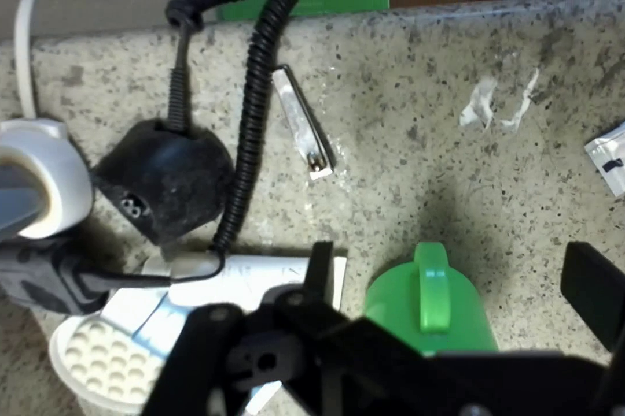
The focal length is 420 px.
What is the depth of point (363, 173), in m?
0.231
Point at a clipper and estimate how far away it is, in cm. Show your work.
Pixel: (302, 125)
Endpoints: (278, 69), (324, 176)
Span in the image = √((324 - 278)² + (176 - 69)²) = 116 px
Real span ≈ 5.7 cm
Depth = focal length · real span / span in the image = 420 · 5.7 / 116 = 20.6 cm
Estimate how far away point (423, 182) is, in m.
0.232
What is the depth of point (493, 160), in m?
0.226
